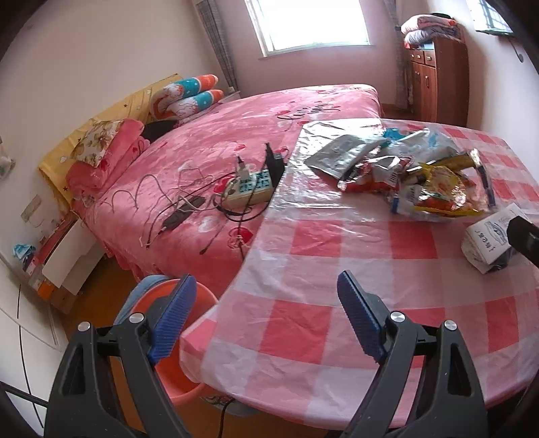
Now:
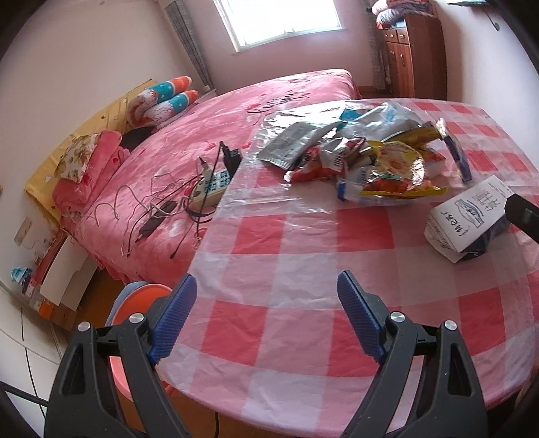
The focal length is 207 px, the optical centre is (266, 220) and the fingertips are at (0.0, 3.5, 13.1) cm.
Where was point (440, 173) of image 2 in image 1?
[470, 197]
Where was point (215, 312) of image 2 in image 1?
[275, 311]
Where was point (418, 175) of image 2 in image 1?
[460, 198]
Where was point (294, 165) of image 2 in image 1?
[345, 175]
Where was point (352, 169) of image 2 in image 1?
[403, 186]
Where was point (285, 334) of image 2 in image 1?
[351, 332]
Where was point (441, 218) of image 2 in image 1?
[475, 236]
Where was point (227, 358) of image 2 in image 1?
[291, 358]
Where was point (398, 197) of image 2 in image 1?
[444, 214]
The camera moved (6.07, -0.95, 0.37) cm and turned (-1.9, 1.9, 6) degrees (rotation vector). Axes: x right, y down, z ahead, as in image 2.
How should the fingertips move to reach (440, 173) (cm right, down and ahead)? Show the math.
In image 1: (470, 197)
Lens distortion: too large to triangulate
Estimated depth ≈ 18.8 cm
Right of the camera ≈ 22.1 cm
Down from the camera ≈ -5.9 cm
Offset = (right, down, depth) − fingertips = (22.1, -5.9, 18.8) − (0.0, 3.5, 13.1) = (22.1, -9.4, 5.7) cm
Between the fingers? no
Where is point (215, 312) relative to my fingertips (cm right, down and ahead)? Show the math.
In image 1: (275, 311)
Lens distortion: too large to triangulate
Estimated depth ≈ 18.2 cm
Right of the camera ≈ -5.0 cm
Down from the camera ≈ 8.9 cm
Offset = (right, down, depth) − fingertips = (-5.0, 8.9, 18.2) − (0.0, 3.5, 13.1) = (-5.0, 5.4, 5.1) cm
Between the fingers? no
